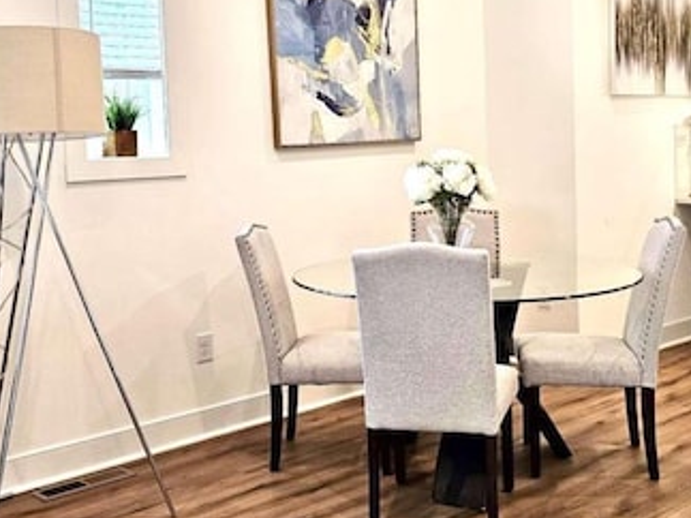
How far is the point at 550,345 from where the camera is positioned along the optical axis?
3598mm

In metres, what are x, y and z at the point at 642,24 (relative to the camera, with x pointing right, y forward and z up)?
(1.64, 5.30, 1.29)

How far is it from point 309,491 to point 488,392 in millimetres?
896

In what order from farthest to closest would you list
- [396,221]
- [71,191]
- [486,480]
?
[396,221] > [71,191] > [486,480]

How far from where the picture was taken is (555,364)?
3.51m

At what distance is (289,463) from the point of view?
12.6 feet

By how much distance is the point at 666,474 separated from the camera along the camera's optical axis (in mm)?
3545

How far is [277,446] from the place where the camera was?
3735 mm

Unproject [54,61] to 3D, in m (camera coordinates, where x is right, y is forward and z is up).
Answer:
(-0.87, 2.91, 0.59)

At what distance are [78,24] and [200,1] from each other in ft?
1.85

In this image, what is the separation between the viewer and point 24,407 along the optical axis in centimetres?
366

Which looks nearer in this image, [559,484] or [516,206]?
[559,484]

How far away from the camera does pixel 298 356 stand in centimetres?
374

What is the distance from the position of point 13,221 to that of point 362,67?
1.86m

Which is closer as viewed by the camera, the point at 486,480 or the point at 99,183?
the point at 486,480

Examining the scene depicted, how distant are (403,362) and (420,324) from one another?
5.5 inches

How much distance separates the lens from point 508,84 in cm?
524

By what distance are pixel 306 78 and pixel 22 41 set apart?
1775 millimetres

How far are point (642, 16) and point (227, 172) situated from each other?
259cm

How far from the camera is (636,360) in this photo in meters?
3.46

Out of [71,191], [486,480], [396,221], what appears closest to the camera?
[486,480]

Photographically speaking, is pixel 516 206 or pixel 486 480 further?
pixel 516 206

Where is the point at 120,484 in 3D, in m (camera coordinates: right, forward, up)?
(-0.83, 3.67, -0.84)
